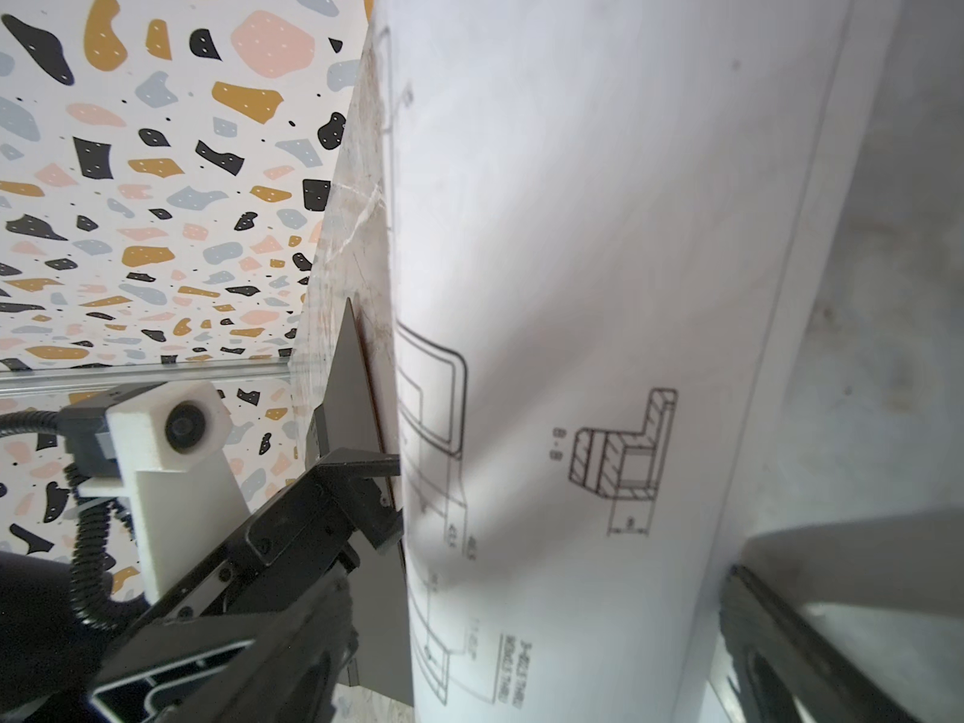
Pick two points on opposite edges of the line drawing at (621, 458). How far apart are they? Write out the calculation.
Real span ~ 2.0 cm
Edges: (573, 448), (663, 467)
Apparent span = sqrt((663 - 573)**2 + (467 - 448)**2) = 92 px
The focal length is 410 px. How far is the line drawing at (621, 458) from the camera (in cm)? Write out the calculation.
Distance = focal length * real span / apparent span = 410 * 2.0 / 92 = 8.9 cm
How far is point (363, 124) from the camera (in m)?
0.33
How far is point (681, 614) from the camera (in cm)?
9.4
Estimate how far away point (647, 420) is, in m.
0.08
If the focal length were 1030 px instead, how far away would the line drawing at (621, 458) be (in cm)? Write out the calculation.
Distance = focal length * real span / apparent span = 1030 * 2.0 / 92 = 22.4 cm
